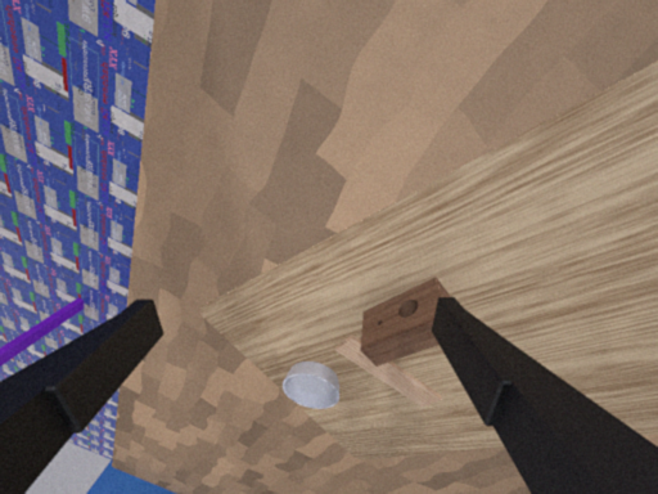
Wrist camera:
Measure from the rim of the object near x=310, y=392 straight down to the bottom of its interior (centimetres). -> 1.4cm.
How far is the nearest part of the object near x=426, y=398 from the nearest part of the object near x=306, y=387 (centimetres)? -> 3.3cm.
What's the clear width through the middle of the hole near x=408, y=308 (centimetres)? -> 1.7cm.
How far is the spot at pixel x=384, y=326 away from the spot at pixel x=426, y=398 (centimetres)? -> 14.1cm.
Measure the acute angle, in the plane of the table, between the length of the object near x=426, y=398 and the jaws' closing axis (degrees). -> 37 degrees.
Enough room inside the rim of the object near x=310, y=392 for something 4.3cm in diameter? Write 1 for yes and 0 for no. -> 1
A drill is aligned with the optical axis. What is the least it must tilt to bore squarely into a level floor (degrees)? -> 31 degrees.
